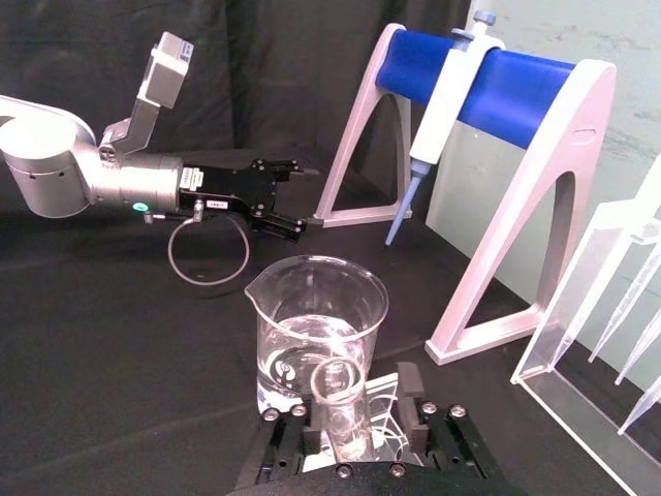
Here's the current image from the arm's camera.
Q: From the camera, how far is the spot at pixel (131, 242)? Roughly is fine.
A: 20 in
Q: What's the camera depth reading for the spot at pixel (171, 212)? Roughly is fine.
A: 16 in
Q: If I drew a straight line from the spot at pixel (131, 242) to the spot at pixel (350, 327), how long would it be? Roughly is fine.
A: 13 in
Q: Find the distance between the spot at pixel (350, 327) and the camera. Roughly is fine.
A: 13 in
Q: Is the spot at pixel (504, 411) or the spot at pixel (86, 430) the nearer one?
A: the spot at pixel (86, 430)
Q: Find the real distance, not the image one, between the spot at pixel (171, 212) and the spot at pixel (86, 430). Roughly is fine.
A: 8 in
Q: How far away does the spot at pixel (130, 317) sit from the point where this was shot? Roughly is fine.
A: 16 in
